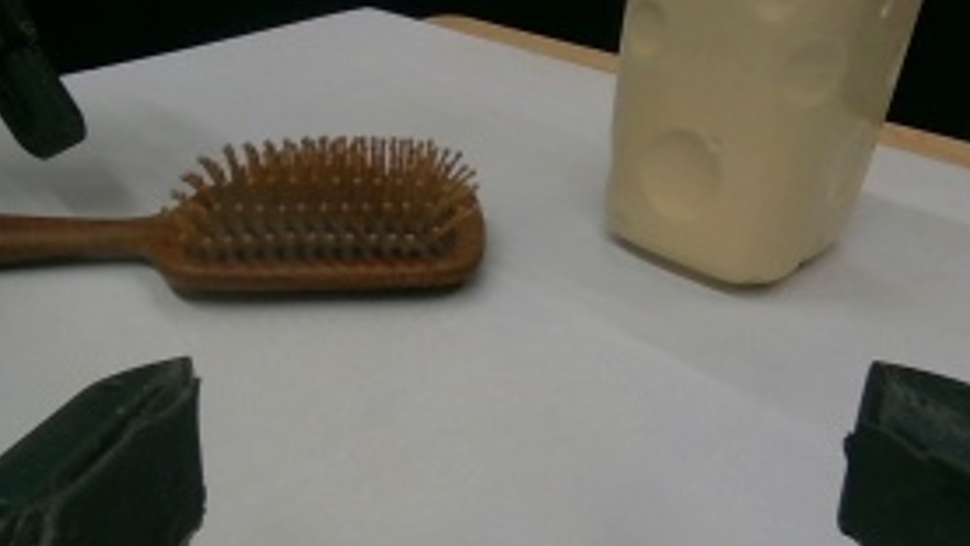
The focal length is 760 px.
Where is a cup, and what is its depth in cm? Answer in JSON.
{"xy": [754, 103], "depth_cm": 24.8}
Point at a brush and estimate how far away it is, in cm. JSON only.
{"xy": [281, 229], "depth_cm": 29.0}
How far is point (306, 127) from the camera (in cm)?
43.8
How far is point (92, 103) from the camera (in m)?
0.481
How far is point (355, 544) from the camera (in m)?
0.200
